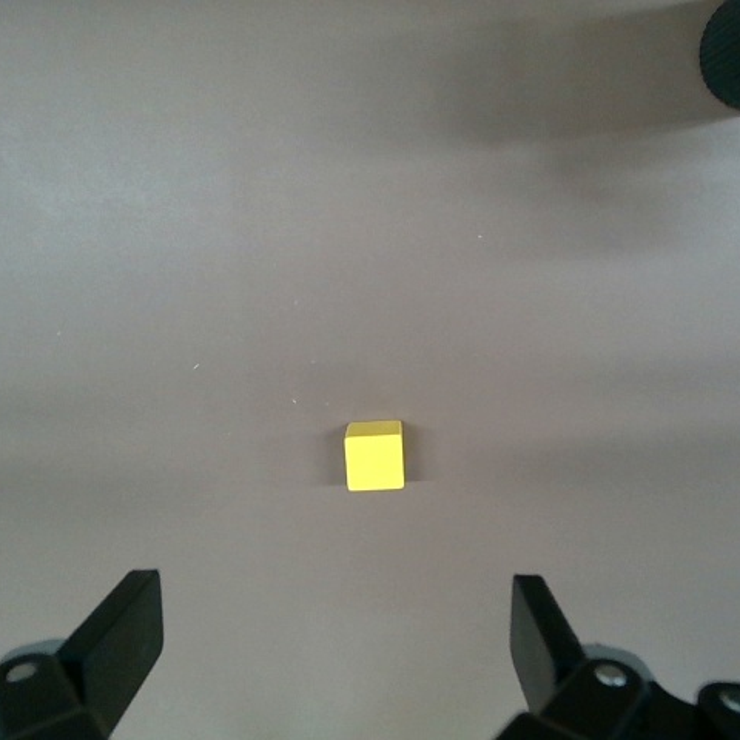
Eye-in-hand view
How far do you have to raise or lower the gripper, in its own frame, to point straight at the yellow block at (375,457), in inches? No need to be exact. Down 2 in
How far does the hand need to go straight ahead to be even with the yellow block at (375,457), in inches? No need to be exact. 13 in
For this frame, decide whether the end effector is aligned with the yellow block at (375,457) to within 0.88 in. No
